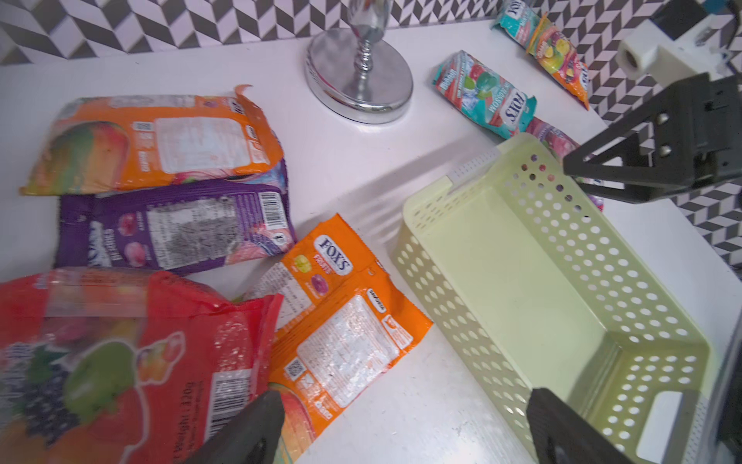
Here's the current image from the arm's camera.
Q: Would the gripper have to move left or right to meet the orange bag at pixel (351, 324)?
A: left
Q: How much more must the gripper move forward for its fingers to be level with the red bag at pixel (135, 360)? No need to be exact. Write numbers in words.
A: forty-four millimetres
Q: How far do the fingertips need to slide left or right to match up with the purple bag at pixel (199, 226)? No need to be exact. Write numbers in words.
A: left one hundred sixty millimetres
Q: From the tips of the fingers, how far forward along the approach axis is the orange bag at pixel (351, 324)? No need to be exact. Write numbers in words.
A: one hundred four millimetres
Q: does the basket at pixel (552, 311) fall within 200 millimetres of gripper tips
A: no
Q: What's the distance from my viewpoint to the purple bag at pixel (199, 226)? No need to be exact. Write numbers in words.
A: two hundred sixteen millimetres
